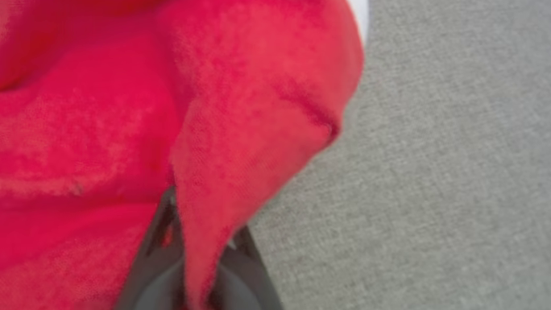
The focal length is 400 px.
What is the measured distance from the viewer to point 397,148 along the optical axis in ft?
0.460

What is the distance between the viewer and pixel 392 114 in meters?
0.145

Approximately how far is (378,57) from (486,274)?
81mm

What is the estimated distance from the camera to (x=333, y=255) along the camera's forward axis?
121 mm

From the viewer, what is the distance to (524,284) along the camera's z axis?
0.132m

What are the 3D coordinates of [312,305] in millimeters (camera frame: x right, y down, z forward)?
(10, 43, 114)

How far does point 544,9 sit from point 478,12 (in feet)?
0.112

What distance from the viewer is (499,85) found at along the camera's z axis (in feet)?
0.527

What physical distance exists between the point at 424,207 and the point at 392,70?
0.051m

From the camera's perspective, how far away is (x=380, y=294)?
4.72 inches

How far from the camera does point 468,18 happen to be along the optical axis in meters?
0.172

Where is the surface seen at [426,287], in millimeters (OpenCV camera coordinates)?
(44, 39, 124)

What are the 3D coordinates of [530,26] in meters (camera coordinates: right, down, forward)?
(0.101, -0.051, 0.178)

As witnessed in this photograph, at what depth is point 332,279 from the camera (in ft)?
0.388

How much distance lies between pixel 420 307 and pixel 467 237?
0.093ft

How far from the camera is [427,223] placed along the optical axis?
5.19 inches
